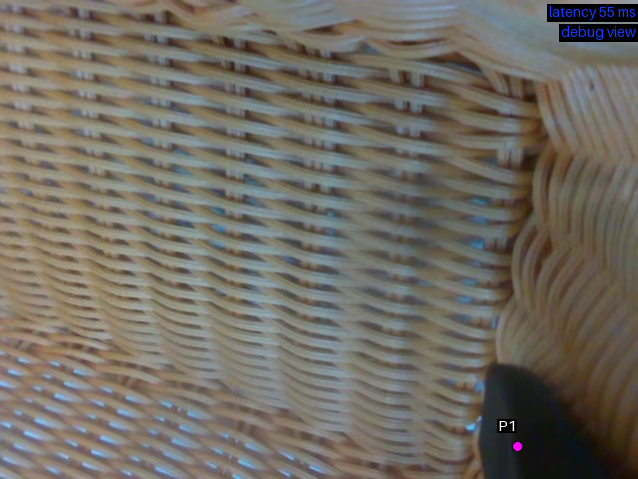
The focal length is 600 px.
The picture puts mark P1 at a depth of 0.094 meters.
